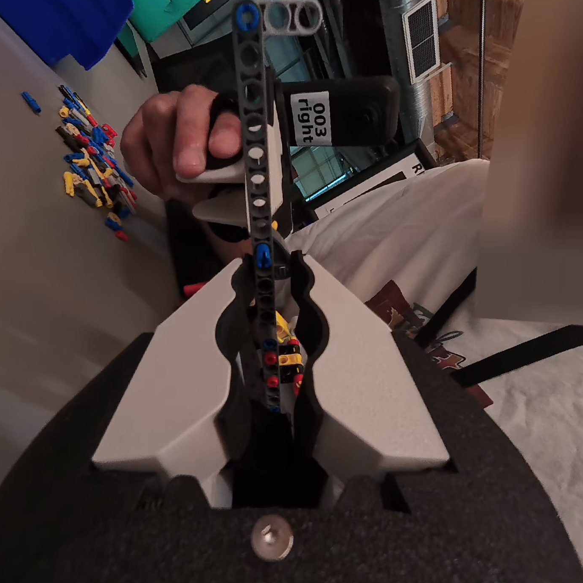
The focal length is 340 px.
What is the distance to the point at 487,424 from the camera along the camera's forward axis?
72 millimetres

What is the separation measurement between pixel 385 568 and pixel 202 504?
0.094 ft

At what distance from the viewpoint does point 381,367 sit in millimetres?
85

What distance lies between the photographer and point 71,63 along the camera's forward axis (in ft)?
1.252

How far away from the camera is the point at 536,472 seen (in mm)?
221

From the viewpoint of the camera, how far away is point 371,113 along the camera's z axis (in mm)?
250

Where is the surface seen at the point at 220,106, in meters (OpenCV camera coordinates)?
(-0.040, -0.102, 0.193)

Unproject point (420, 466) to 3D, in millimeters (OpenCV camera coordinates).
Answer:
(24, 33, 64)

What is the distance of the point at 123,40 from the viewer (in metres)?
0.751

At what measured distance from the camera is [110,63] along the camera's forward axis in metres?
0.543

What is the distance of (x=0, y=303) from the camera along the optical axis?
5.64 inches

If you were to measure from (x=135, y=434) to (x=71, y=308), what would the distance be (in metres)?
0.145

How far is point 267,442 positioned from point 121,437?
0.139 meters

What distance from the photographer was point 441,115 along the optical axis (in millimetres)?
4966

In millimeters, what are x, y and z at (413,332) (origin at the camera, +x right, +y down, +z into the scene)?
(112, 40, 321)

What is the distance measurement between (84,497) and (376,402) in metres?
0.058
